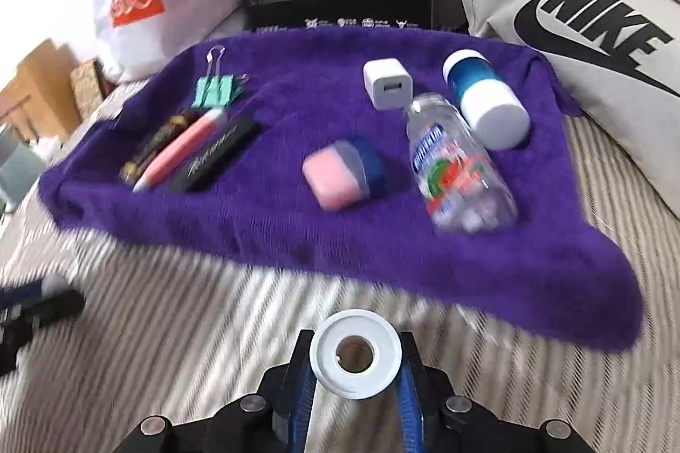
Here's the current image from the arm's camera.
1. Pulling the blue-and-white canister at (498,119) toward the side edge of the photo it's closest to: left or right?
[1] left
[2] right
[2] right
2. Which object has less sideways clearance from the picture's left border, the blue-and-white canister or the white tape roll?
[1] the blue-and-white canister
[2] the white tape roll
[2] the white tape roll
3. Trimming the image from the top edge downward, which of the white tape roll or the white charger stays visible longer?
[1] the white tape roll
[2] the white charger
[1] the white tape roll
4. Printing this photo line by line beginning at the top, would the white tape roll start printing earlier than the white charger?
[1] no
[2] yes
[1] no
